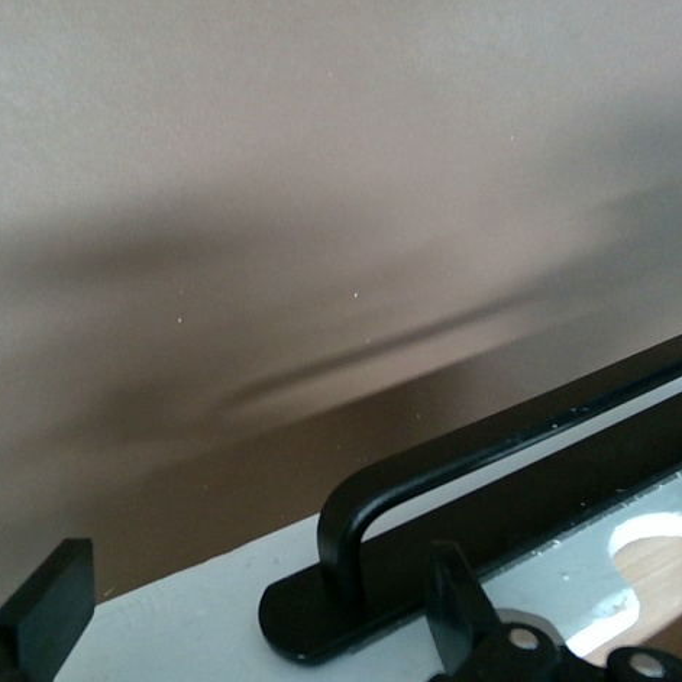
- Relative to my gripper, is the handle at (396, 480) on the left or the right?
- Going by the photo, right.
